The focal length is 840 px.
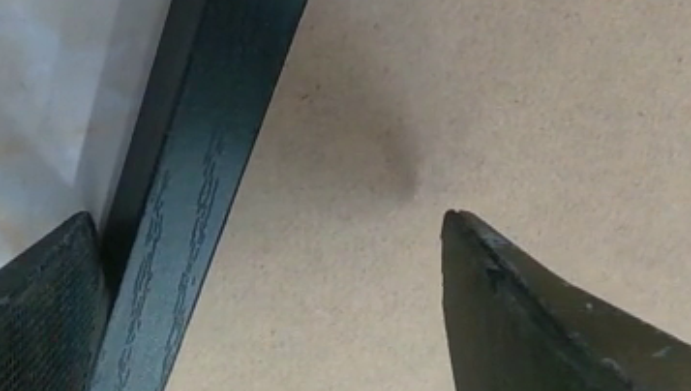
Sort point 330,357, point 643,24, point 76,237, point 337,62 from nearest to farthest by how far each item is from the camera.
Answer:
point 76,237 → point 337,62 → point 643,24 → point 330,357

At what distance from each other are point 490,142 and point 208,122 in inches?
2.51

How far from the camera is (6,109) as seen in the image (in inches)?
5.08

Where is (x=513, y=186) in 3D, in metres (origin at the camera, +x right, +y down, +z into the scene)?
(0.036, -0.002, 0.186)

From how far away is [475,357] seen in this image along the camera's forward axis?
0.414ft

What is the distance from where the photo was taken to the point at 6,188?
0.138 metres

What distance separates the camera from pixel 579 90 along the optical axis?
0.575ft

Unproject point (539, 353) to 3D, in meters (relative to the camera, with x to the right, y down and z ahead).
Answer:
(0.021, 0.018, 0.098)

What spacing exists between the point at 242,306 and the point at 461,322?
5.7 centimetres

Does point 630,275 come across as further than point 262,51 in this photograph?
Yes

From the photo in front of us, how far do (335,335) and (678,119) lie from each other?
9.1cm

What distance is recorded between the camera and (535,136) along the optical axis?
0.586 ft

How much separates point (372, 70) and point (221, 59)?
0.105 ft

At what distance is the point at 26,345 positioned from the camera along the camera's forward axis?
9.9cm

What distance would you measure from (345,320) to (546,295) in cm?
8.9

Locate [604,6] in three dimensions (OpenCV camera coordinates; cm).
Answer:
(5.0, -3.7, 16.4)

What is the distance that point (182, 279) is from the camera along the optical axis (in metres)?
0.161

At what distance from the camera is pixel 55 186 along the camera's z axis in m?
0.141

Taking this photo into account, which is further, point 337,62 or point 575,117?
point 575,117

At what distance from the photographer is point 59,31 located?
12.4 cm

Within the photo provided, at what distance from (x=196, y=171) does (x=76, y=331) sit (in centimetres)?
3.5

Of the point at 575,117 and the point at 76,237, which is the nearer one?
the point at 76,237

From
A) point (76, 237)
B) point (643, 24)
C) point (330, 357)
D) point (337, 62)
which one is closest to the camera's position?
point (76, 237)
